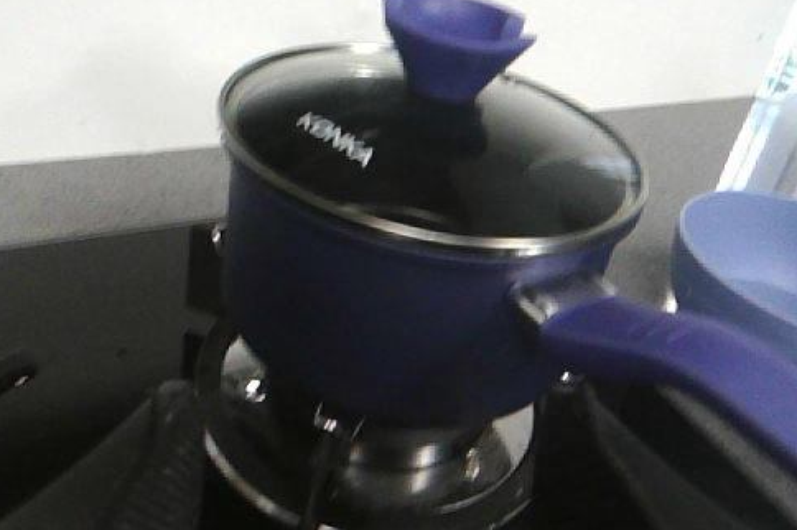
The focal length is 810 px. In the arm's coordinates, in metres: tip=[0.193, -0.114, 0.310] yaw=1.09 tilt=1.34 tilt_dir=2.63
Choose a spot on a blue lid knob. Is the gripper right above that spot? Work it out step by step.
Blue lid knob: at (448, 55)
Going straight down, the gripper lands: below the image
Offset right in the image ≈ 0.028 m
Offset up in the image ≈ 0.180 m
Image right, in the arm's axes = (cos(yaw), sin(yaw)) = (cos(1.09), sin(1.09)) = (0.462, 0.887)
Image up, in the arm's axes = (-sin(yaw), cos(yaw)) = (-0.887, 0.462)
Move = offset right * image right + offset up * image up = 0.028 * (0.462, 0.887) + 0.180 * (-0.887, 0.462) = (-0.147, 0.108) m
Goal = tip + move = (0.193, -0.114) + (-0.147, 0.108) = (0.046, -0.006) m
Distance to move = sqrt((-0.147)^2 + 0.108^2) = 0.182 m
Lined up (within 0.02 m)? 0.182 >= 0.02, so no
